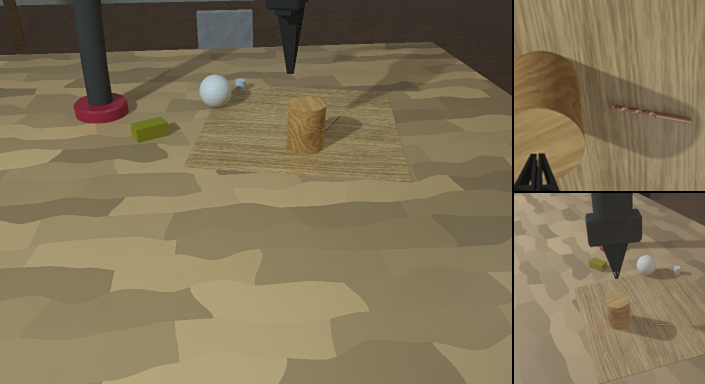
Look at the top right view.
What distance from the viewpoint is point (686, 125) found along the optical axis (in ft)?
1.022

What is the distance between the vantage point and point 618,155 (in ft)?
1.055

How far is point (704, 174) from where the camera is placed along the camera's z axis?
1.133ft

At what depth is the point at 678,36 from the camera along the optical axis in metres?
0.265

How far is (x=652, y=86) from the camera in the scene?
0.286 metres

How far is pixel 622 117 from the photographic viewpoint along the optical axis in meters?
0.299
